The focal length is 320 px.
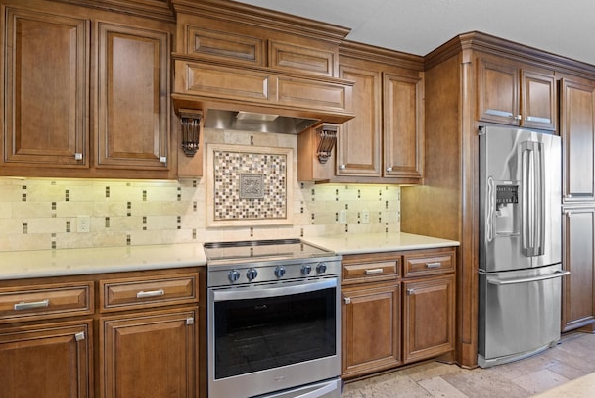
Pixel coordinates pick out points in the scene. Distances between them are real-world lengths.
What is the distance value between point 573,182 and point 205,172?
326 centimetres

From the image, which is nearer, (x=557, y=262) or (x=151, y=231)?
(x=151, y=231)

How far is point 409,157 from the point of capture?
2803mm

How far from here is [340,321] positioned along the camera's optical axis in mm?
2078

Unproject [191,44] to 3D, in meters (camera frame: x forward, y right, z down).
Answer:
(1.92, -0.64, -0.92)

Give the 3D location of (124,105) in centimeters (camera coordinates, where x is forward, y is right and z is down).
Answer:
(196, -106, -57)

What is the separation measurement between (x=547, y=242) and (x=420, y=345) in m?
1.37

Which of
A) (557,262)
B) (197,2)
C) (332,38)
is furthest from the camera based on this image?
(557,262)

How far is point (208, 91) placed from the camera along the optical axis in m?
1.84

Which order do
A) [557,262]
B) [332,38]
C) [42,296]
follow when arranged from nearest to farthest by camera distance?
1. [42,296]
2. [332,38]
3. [557,262]

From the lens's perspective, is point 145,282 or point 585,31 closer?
point 145,282

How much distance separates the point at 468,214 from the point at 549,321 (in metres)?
1.20

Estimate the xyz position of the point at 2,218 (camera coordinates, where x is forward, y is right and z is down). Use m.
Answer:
(1.98, -1.85, 0.12)

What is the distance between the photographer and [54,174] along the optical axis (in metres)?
1.84

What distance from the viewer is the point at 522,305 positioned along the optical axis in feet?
8.29

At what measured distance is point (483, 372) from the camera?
2.42 m

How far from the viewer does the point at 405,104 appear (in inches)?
110

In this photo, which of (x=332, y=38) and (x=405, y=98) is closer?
(x=332, y=38)

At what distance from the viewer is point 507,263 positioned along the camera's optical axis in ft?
8.16

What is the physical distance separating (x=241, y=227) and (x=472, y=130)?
1.92m

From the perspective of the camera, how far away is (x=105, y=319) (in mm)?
1623

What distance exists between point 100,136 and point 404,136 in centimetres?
228

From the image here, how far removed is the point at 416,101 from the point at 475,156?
705 millimetres
